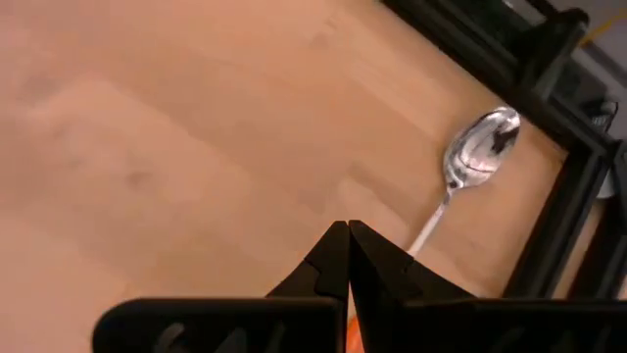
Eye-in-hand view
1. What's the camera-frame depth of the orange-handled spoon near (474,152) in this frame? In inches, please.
9
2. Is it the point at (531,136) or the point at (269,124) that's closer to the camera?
point at (269,124)
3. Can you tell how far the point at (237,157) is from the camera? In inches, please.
8
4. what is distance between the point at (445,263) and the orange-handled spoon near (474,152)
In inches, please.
3
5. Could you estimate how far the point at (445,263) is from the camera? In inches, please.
9
